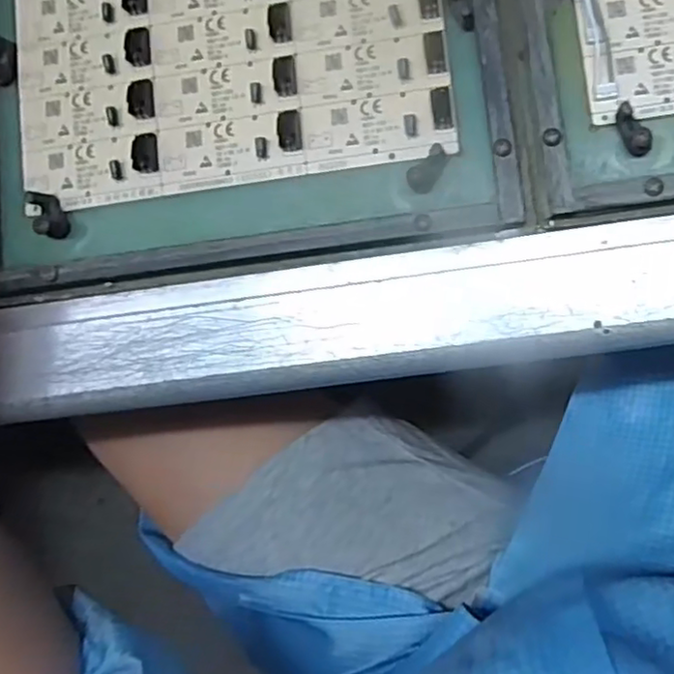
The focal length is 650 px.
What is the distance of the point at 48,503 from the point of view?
1.114 metres

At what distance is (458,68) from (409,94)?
0.023m

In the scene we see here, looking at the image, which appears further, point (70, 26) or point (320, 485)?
point (320, 485)

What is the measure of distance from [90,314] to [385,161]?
5.47 inches

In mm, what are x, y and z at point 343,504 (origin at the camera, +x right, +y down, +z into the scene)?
(10, 111, 469)

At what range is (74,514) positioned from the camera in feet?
3.734

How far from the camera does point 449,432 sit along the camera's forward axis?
73.4 cm

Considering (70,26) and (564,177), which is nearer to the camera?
(564,177)

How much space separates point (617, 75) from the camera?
0.234 metres

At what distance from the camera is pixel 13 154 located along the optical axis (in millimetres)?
314

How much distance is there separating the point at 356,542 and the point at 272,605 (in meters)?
0.062

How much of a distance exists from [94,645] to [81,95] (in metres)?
0.252

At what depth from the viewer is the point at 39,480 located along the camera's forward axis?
3.628 ft

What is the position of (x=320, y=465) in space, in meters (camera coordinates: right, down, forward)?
(-0.006, 0.086, 0.474)

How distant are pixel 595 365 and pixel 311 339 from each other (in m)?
0.296

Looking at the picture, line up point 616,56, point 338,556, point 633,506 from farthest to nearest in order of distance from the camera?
point 338,556 → point 633,506 → point 616,56

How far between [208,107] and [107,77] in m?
0.050

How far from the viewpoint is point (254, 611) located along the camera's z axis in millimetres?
458

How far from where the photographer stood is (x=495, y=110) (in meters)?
0.242

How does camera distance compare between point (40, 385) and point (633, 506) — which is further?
point (633, 506)

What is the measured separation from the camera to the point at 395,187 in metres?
0.265

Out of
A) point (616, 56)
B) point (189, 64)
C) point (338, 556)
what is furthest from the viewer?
point (338, 556)

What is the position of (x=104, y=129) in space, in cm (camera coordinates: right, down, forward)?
(-9.9, -9.3, 29.9)
